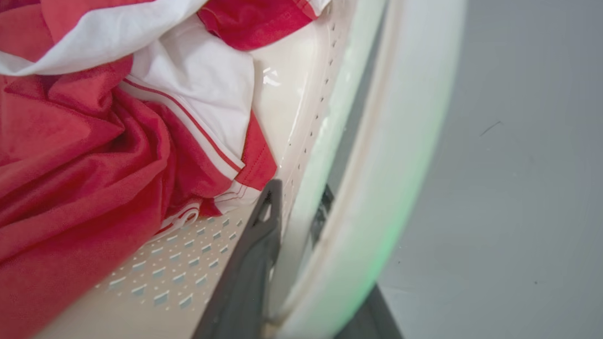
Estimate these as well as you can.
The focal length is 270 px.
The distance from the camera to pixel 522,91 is 21.3 cm.
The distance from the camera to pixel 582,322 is 21.8 cm.
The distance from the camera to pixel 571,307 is 21.8 cm.
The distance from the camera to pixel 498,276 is 22.5 cm.
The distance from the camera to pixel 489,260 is 22.5 cm.
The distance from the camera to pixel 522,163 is 21.7 cm.
